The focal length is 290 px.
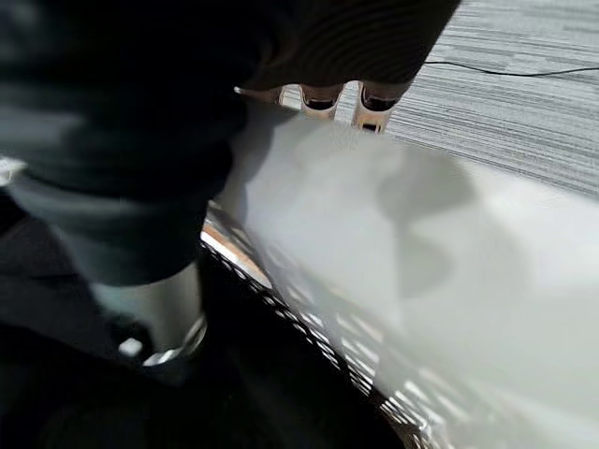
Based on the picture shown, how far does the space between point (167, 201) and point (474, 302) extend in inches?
3.19

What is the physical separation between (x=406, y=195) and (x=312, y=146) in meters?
0.03

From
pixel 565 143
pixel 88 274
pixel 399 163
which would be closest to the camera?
pixel 88 274

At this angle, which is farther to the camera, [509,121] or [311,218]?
[509,121]

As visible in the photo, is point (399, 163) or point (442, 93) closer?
point (399, 163)

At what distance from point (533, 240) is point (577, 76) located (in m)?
0.97

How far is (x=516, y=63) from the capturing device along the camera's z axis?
0.76 m

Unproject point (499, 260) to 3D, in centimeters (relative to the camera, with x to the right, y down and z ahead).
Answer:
(5.4, 0.5, 7.4)

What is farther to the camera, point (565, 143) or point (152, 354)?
point (565, 143)

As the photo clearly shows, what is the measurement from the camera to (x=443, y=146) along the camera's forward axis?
708 millimetres

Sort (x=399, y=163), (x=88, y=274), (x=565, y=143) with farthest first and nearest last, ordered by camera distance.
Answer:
1. (x=565, y=143)
2. (x=399, y=163)
3. (x=88, y=274)

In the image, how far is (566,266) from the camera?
0.220ft

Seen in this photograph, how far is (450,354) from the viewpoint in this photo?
8.5 cm

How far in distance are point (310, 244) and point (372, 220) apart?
0.02 metres

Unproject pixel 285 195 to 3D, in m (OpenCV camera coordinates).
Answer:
(0.000, -0.014, 0.091)

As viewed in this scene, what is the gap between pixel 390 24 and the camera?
6.4cm

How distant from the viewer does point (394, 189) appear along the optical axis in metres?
0.08

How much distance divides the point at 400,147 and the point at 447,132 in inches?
30.43

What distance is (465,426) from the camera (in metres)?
0.10

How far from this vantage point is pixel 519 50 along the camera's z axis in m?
0.77

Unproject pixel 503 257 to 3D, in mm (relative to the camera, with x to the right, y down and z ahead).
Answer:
(54, 5, 74)

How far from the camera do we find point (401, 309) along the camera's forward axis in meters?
0.08

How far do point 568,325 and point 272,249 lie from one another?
7.3cm
